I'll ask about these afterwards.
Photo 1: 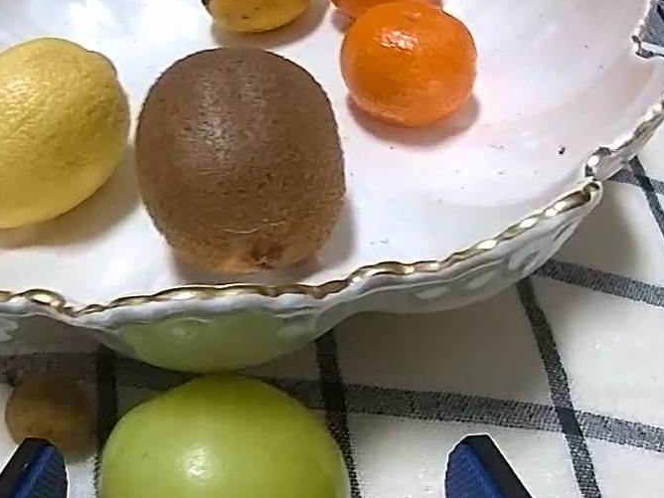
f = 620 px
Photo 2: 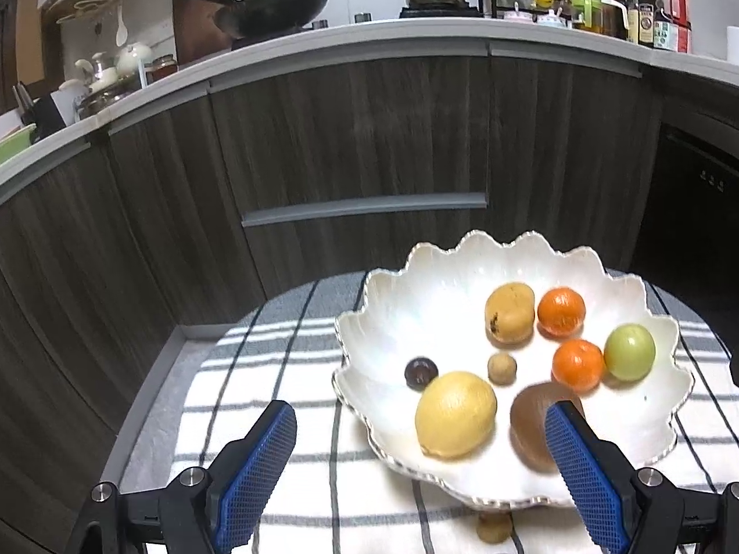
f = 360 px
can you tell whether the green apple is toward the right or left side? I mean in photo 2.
right
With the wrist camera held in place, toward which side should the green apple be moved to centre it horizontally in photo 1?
right
